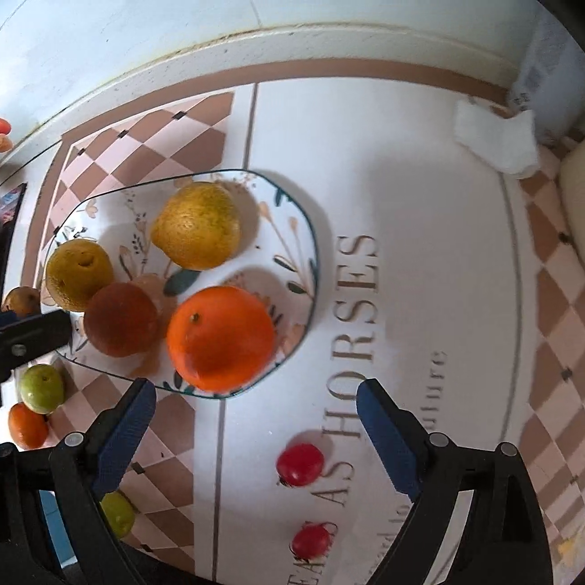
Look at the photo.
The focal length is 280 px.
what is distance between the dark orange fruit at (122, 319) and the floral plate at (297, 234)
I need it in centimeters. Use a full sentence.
The distance from the dark orange fruit at (122, 319) to the floral plate at (297, 234) is 12.4 centimeters.
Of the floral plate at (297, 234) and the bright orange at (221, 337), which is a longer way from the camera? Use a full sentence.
Given the floral plate at (297, 234) and the bright orange at (221, 337), the farther one from the lens is the floral plate.
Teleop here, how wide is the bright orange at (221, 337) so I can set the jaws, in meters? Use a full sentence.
From the image, the width of the bright orange at (221, 337) is estimated at 0.060 meters.
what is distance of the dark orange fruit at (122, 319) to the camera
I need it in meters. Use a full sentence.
Looking through the camera, the dark orange fruit at (122, 319) is about 0.164 meters away.
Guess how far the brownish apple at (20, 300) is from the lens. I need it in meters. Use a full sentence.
Seen from the camera, the brownish apple at (20, 300) lies at a depth of 0.222 meters.
